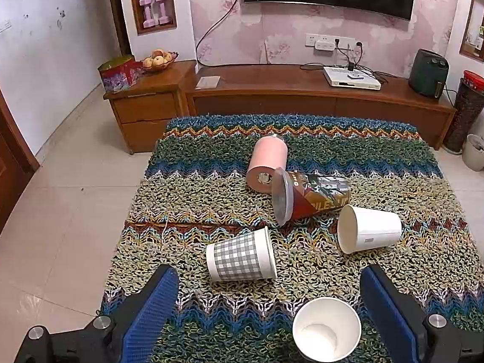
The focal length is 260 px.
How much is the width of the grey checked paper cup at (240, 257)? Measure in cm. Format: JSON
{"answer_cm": 5.5}
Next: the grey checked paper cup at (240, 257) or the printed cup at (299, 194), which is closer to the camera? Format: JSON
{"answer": "grey checked paper cup"}
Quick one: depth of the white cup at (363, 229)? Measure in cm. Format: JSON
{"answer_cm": 33.5}
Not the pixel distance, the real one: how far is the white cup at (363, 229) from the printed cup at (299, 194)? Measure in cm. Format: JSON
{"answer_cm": 10.2}
